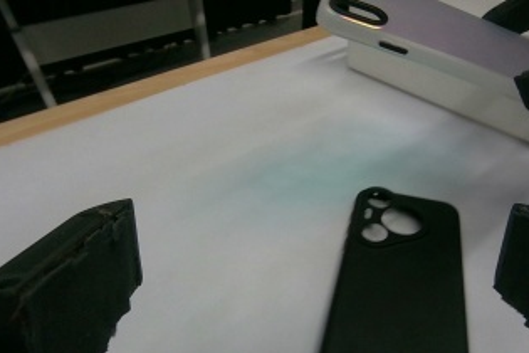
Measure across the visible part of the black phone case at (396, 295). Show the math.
Physical span ≈ 7.8 cm
Edges: (333, 295), (462, 295)
Span in pixels = 462 - 333 = 129 px
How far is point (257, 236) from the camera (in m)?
0.268
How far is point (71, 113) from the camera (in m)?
0.446
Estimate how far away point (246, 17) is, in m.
2.418
